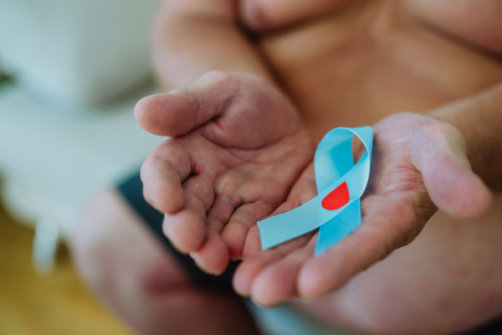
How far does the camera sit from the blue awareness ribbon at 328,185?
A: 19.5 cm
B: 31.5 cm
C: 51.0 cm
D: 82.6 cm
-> B
